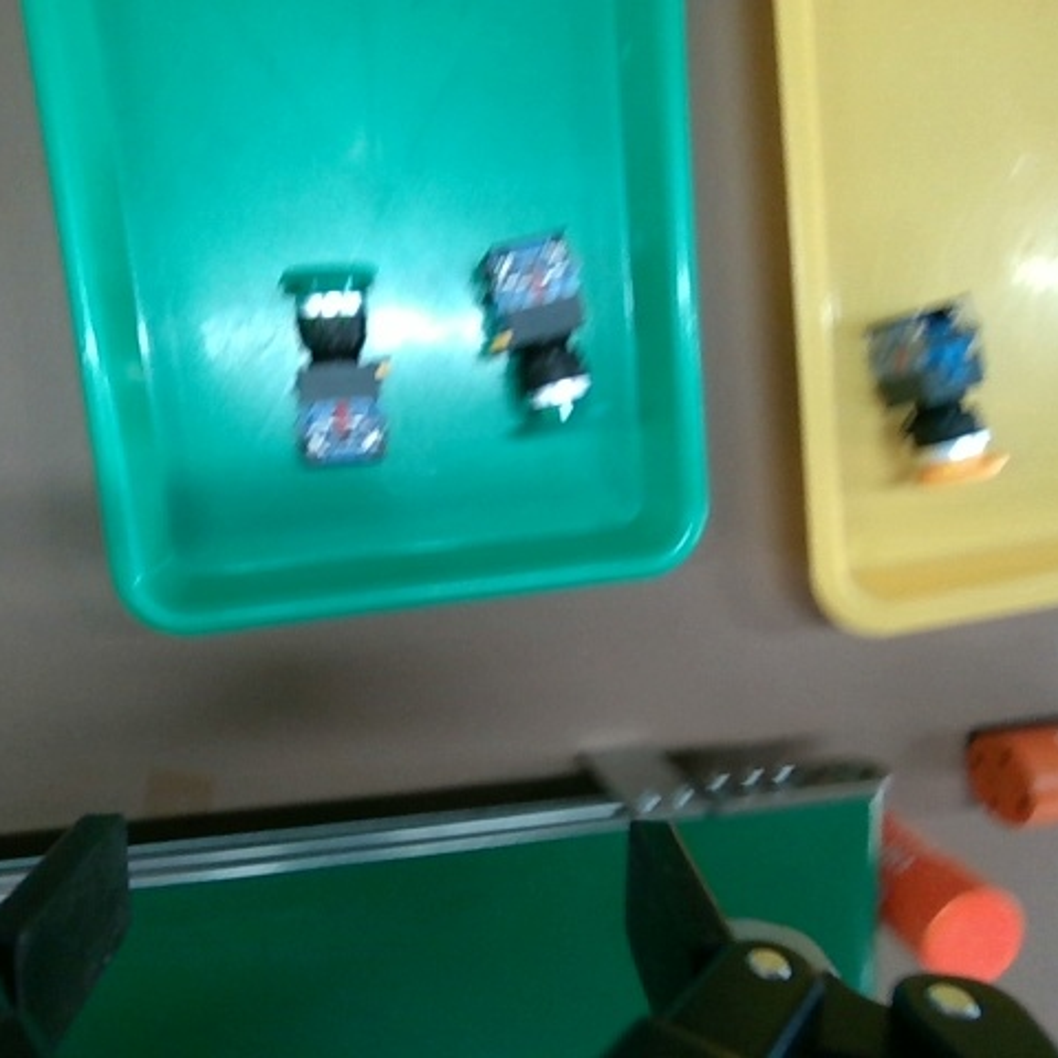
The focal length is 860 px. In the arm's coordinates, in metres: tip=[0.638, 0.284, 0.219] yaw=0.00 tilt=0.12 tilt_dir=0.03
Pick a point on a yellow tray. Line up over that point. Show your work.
Yellow tray: pixel (962, 137)
Spot straight below the gripper: (355, 611)
Error right in the picture ≈ 0.279 m
Error up in the picture ≈ 0.211 m
Picture right, in the arm's axes = (cos(yaw), sin(yaw)) = (cos(0.00), sin(0.00)) = (1.000, 0.000)
Picture up, in the arm's axes = (-sin(yaw), cos(yaw)) = (0.000, 1.000)
Move = error right × picture right + error up × picture up = 0.279 × (1.000, 0.000) + 0.211 × (0.000, 1.000) = (0.279, 0.211) m
New position = tip + move = (0.638, 0.284) + (0.279, 0.211) = (0.917, 0.495) m
Distance to move = √(0.279² + 0.211²) = 0.350 m
Lined up to begin with (within 0.02 m)? 0.350 ≥ 0.02, so no
